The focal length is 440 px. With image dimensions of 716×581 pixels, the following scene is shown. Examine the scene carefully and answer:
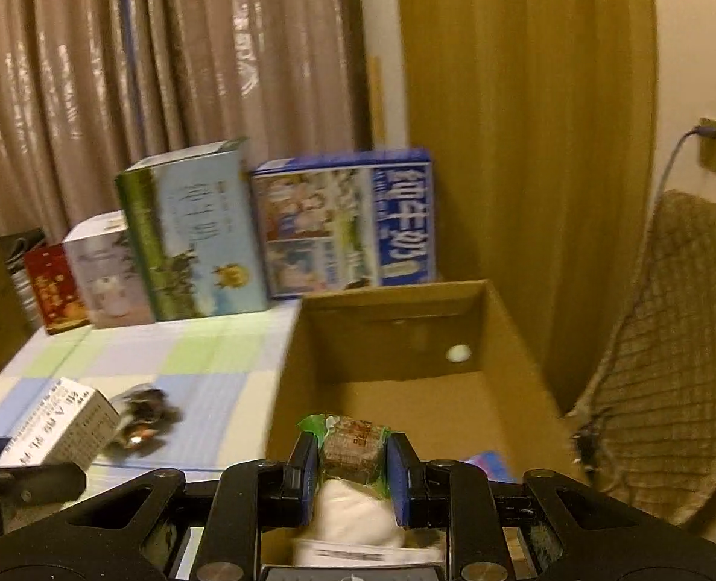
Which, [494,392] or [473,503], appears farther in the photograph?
[494,392]

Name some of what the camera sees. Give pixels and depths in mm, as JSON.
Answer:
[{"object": "wrapped snack", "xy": [353, 449], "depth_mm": 133}]

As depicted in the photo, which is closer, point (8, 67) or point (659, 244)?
point (659, 244)

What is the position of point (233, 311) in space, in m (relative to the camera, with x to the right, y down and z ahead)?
(-0.208, 0.033, 0.737)

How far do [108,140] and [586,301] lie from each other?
63.51 inches

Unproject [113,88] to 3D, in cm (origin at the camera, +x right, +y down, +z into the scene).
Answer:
(-87.7, -76.2, 135.7)

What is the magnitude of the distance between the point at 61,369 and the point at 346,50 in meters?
1.269

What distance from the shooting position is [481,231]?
0.814 meters

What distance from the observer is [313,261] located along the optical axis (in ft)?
2.415

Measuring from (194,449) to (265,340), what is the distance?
22.5 cm

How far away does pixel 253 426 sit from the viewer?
1.654ft

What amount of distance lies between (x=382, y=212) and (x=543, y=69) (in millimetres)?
395

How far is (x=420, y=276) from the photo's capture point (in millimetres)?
735

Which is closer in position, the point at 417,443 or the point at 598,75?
the point at 417,443

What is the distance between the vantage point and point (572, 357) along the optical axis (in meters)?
0.962

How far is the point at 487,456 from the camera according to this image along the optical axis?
0.388 m

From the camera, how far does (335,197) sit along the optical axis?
68.5cm

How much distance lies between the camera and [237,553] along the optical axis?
0.191 ft
